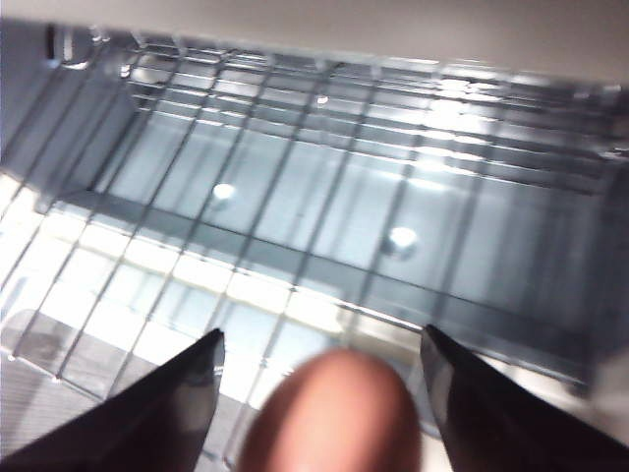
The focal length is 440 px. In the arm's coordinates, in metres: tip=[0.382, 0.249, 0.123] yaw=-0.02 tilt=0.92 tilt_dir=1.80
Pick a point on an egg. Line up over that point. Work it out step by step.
Egg: pixel (334, 414)
Where the gripper would land: (328, 343)
Error right in the picture ≈ 0.005 m
Error up in the picture ≈ -0.021 m
Picture right, in the arm's axes = (cos(yaw), sin(yaw)) = (cos(-0.02), sin(-0.02)) = (1.000, -0.020)
Picture up, in the arm's axes = (-sin(yaw), cos(yaw)) = (0.020, 1.000)
Move = error right × picture right + error up × picture up = 0.005 × (1.000, -0.020) + (-0.021) × (0.020, 1.000) = (0.005, -0.021) m
New position = tip + move = (0.382, 0.249) + (0.005, -0.021) = (0.387, 0.228) m
Distance to move = √(0.005² + (-0.021)²) = 0.022 m
Lined up already (within 0.02 m)? 0.022 ≥ 0.02, so no
